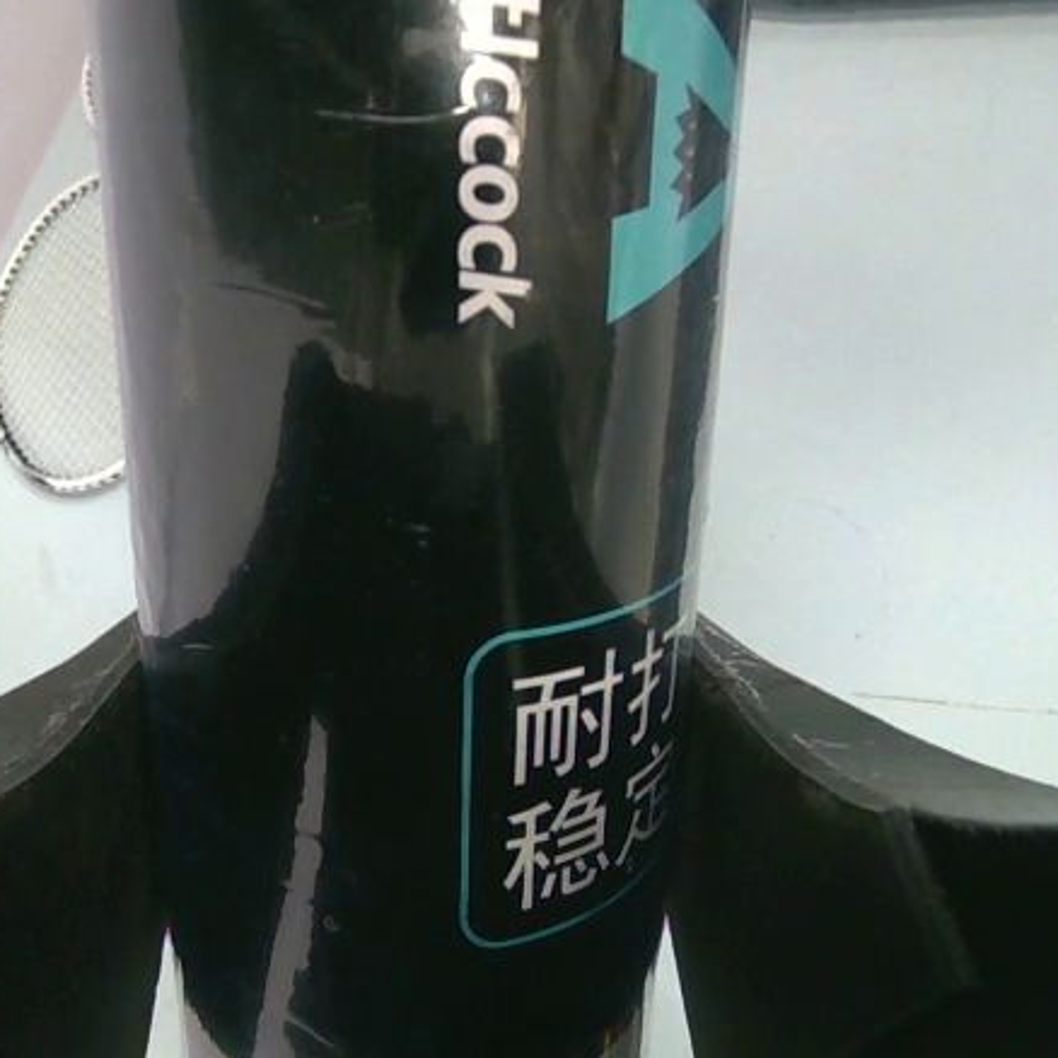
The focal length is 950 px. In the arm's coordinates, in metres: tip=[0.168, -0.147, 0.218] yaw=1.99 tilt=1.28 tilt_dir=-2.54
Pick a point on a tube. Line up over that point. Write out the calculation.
Tube: pixel (416, 143)
Spot straight below the gripper: (426, 602)
Offset right in the picture ~ 0.047 m
Offset up in the picture ~ 0.014 m
Picture right, in the arm's axes = (cos(yaw), sin(yaw)) = (cos(1.99), sin(1.99)) = (-0.407, 0.913)
Picture up, in the arm's axes = (-sin(yaw), cos(yaw)) = (-0.913, -0.407)
Move = offset right * picture right + offset up * picture up = 0.047 * (-0.407, 0.913) + 0.014 * (-0.913, -0.407) = (-0.032, 0.037) m
Target = tip + move = (0.168, -0.147) + (-0.032, 0.037) = (0.136, -0.110) m
Length of the move = sqrt((-0.032)**2 + 0.037**2) = 0.049 m
Lined up before the move (within 0.02 m)? 0.049 >= 0.02, so no
